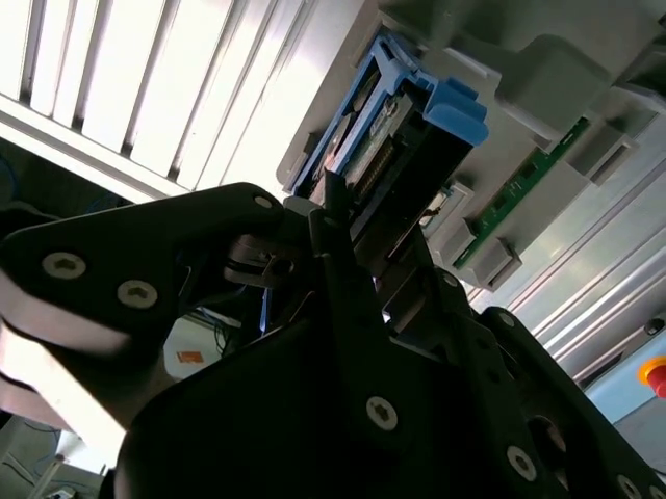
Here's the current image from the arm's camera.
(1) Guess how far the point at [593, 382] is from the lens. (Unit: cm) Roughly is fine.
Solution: 38 cm
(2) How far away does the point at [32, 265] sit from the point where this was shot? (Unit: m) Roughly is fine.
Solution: 0.06 m
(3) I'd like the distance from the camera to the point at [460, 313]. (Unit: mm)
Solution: 108 mm
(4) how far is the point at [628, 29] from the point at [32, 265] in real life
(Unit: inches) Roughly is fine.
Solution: 13 in
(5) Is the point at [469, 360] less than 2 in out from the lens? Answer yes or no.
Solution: no
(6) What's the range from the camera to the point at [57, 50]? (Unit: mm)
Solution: 290 mm
